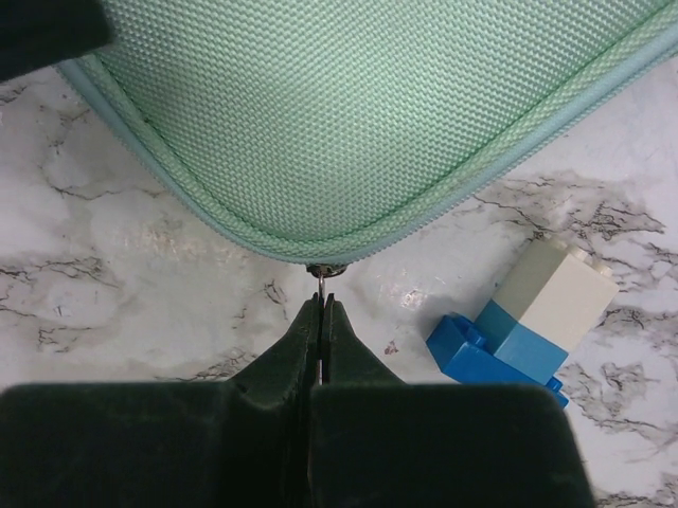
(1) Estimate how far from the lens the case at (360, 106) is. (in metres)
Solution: 0.100 m
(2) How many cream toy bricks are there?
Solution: One
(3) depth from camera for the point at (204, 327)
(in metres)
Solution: 0.215 m
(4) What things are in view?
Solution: A mint-green textured fabric item with a zip-like edge, some toy bricks, dark gripper fingers and a marbled surface.
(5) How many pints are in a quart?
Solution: Two pints
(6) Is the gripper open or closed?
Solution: Closed or nearly closed
